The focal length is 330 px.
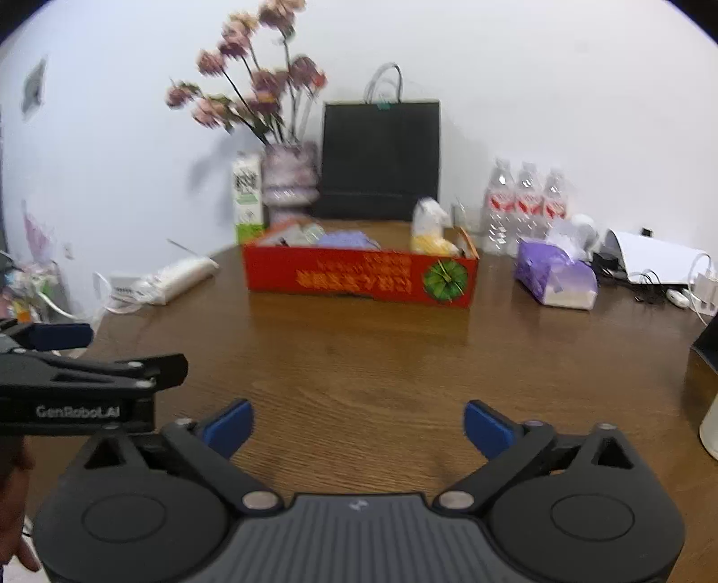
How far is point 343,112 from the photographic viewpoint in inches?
23.10

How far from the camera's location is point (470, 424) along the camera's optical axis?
0.402ft

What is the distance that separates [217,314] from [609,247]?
823 mm

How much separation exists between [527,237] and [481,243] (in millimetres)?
108

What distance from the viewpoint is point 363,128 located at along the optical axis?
592 mm

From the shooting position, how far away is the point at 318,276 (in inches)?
17.31

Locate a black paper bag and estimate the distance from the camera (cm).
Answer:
(381,157), 60.7 cm

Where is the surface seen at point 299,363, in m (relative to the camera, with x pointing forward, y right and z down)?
(0.308, -0.055, 0.038)

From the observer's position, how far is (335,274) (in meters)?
0.434

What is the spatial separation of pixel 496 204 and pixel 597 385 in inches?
19.10

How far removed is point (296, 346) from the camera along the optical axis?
336mm

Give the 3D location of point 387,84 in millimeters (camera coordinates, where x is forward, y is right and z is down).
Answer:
(612, 65, -539)

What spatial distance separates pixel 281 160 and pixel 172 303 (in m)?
0.389

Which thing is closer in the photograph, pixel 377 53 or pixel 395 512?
pixel 395 512

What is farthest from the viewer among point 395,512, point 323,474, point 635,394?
point 635,394

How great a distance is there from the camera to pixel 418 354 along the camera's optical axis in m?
0.326

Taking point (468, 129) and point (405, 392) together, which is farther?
point (468, 129)

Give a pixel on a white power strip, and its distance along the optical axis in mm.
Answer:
(180,278), 466 mm

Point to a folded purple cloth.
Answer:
(348,240)

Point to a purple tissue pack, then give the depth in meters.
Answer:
(554, 278), 0.418 meters

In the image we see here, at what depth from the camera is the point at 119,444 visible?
0.218ft

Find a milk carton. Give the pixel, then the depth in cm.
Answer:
(247, 197), 71.7 cm
